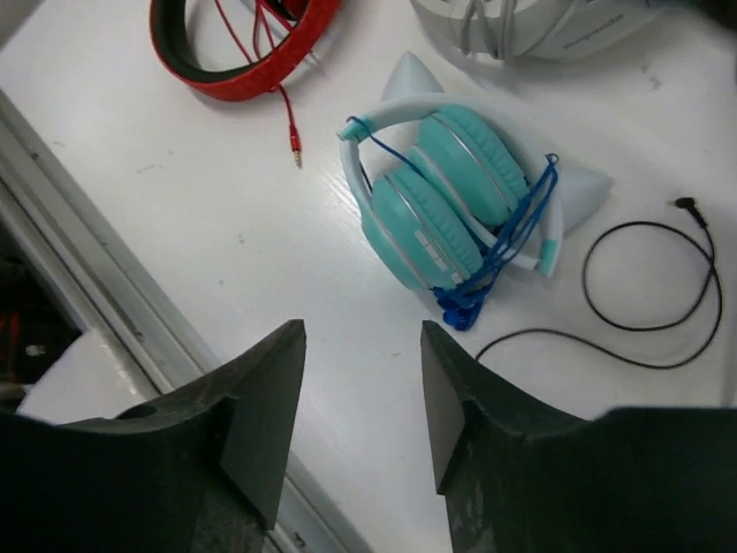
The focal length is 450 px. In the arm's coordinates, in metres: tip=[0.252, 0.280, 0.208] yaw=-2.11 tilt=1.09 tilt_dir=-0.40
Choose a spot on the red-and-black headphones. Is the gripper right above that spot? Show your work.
Red-and-black headphones: at (242, 83)
Going straight down, the gripper lands at: (440, 350)
Offset right in the image: about -0.152 m
Offset up in the image: about 0.217 m
Image right, in the arm's axes = (cos(yaw), sin(yaw)) = (cos(-2.11), sin(-2.11)) = (-0.513, -0.858)
Image up, in the arm's axes = (-sin(yaw), cos(yaw)) = (0.858, -0.513)
Move = offset right * image right + offset up * image up = -0.152 * (-0.513, -0.858) + 0.217 * (0.858, -0.513) = (0.264, 0.019) m
Goal = tip + move = (0.252, 0.280) + (0.264, 0.019) = (0.516, 0.299) m
Distance to move = sqrt(0.264^2 + 0.019^2) = 0.265 m
Lined up (within 0.02 m)? 0.265 >= 0.02, so no
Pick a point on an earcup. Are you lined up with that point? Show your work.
Earcup: at (479, 184)
Going straight down, the gripper lands at: (440, 350)
Offset right in the image: about 0.036 m
Offset up in the image: about 0.095 m
Image right, in the arm's axes = (cos(yaw), sin(yaw)) = (cos(-2.11), sin(-2.11)) = (-0.513, -0.858)
Image up, in the arm's axes = (-sin(yaw), cos(yaw)) = (0.858, -0.513)
Move = offset right * image right + offset up * image up = 0.036 * (-0.513, -0.858) + 0.095 * (0.858, -0.513) = (0.063, -0.080) m
Goal = tip + move = (0.252, 0.280) + (0.063, -0.080) = (0.315, 0.200) m
Distance to move = sqrt(0.063^2 + (-0.080)^2) = 0.102 m
Lined up (within 0.02 m)? 0.102 >= 0.02, so no
